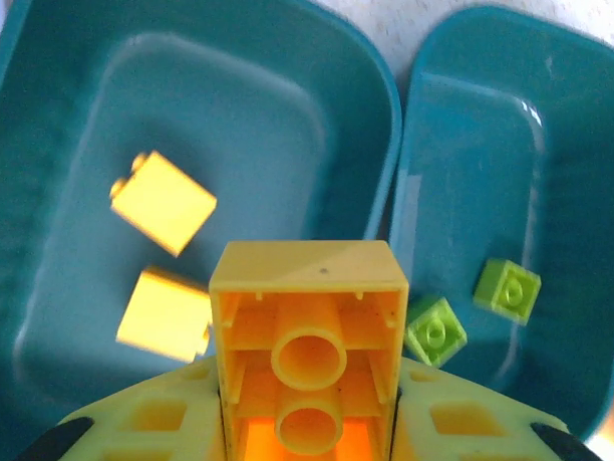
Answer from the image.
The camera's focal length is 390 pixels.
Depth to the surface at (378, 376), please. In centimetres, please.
The depth is 7.1 centimetres.

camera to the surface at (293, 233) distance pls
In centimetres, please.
Estimated at 24.0 centimetres.

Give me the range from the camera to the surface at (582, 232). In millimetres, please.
Approximately 262 millimetres.

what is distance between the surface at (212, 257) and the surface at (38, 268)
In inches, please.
The distance is about 3.5 inches.

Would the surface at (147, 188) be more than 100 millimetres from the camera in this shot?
yes

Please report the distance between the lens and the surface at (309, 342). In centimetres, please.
I'd estimate 7.2 centimetres.

